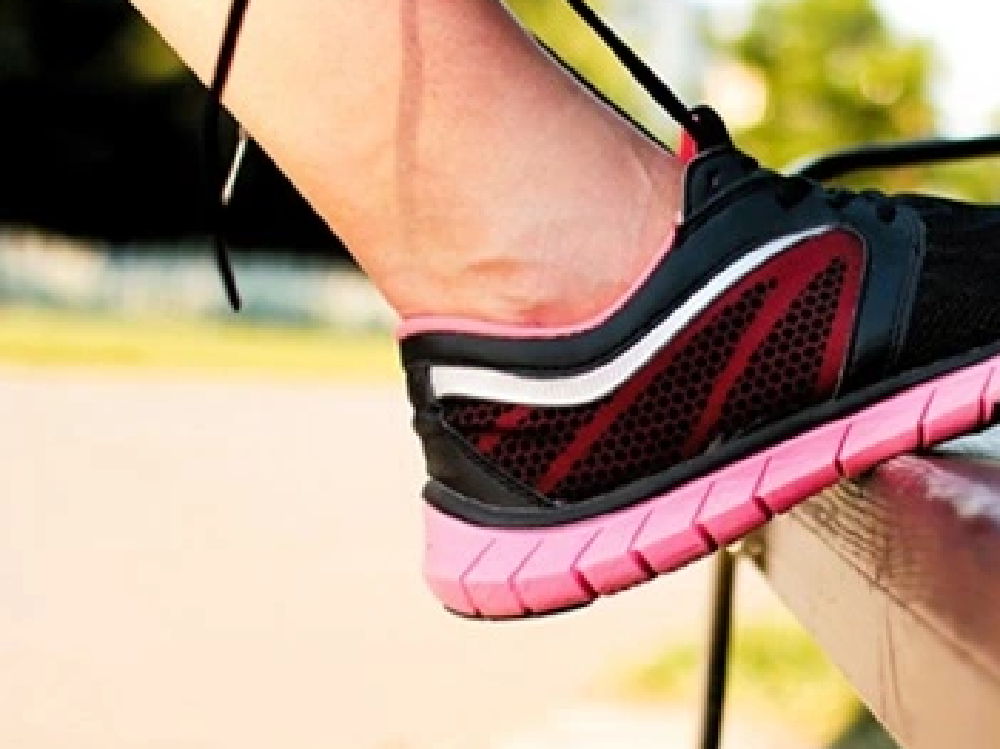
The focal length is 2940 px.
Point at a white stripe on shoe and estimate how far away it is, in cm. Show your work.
Position in the image: (613, 365)
Opposite edges: (437, 397), (830, 229)
Span in pixels = √((830 − 437)² + (397 − 229)²) = 427 px
Actual span ≈ 13.6 cm
Depth = focal length × actual span ÷ span in pixels = 2940 × 13.6 ÷ 427 = 93.6 cm
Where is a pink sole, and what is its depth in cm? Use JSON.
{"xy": [782, 471], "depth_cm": 92.8}
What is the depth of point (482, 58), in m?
0.938
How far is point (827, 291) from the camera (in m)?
0.949
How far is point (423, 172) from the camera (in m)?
0.935
